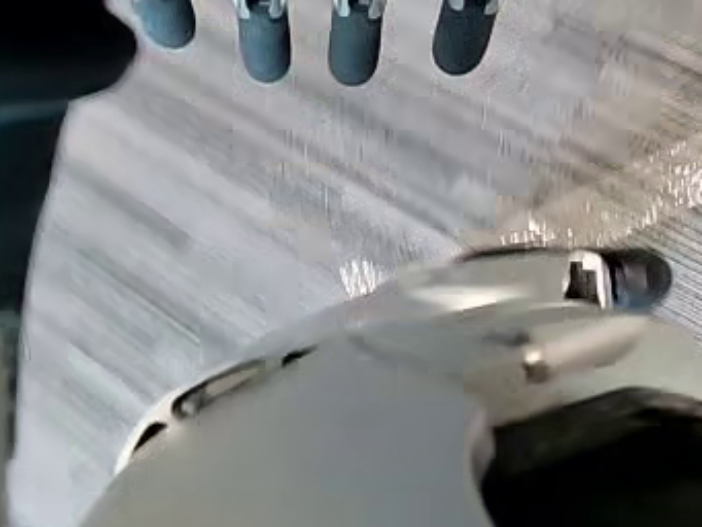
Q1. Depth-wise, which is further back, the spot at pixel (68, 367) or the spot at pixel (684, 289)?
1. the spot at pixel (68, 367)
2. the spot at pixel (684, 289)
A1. 1.

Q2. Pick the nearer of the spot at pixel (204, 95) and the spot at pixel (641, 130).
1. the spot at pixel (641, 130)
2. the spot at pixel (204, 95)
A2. 1.

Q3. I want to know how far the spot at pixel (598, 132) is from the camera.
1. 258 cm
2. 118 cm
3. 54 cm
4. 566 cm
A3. 3.

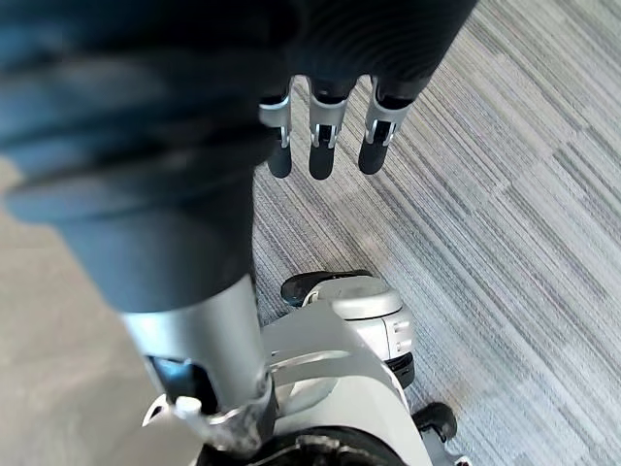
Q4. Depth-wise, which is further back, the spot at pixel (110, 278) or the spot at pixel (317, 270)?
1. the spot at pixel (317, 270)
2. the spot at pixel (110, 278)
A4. 1.

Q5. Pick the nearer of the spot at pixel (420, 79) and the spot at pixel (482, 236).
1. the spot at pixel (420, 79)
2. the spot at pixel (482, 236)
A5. 1.

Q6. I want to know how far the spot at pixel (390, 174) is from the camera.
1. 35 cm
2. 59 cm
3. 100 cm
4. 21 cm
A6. 2.

